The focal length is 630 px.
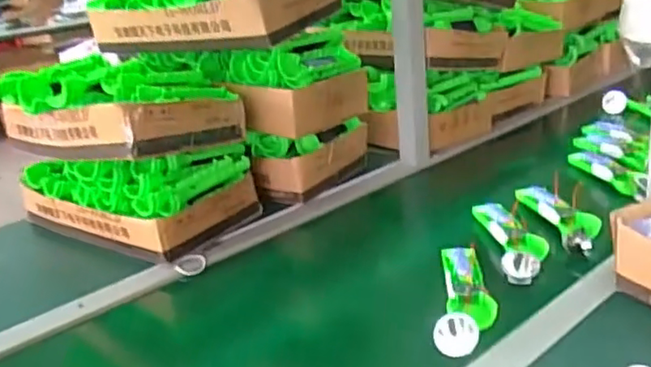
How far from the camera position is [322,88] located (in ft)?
3.43

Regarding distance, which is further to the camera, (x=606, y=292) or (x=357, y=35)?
(x=357, y=35)

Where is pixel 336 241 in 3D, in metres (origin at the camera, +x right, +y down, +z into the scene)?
(0.019, 0.107, 1.164)

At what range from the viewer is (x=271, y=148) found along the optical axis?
111.0cm

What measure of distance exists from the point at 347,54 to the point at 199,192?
0.38m

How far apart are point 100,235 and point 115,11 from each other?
1.297 feet

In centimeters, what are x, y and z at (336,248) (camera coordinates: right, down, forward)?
(1.9, 12.0, 116.2)

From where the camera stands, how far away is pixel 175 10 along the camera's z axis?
0.99m

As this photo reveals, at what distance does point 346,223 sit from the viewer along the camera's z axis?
3.879 feet

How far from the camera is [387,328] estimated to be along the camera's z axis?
1228 mm

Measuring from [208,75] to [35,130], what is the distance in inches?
11.97

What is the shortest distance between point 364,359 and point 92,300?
53.9 centimetres

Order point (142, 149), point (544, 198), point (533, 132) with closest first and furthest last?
point (142, 149) < point (544, 198) < point (533, 132)

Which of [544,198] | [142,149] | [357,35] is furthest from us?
[357,35]

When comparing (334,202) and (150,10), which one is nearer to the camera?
(150,10)

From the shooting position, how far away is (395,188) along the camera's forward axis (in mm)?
1261

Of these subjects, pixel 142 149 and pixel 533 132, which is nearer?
pixel 142 149

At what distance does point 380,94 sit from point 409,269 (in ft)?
1.17

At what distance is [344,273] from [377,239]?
107 millimetres

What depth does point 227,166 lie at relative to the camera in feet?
3.28

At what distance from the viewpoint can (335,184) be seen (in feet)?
3.78

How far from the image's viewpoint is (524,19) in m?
1.37

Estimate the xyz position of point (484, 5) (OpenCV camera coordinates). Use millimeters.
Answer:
(335, -377, 1333)
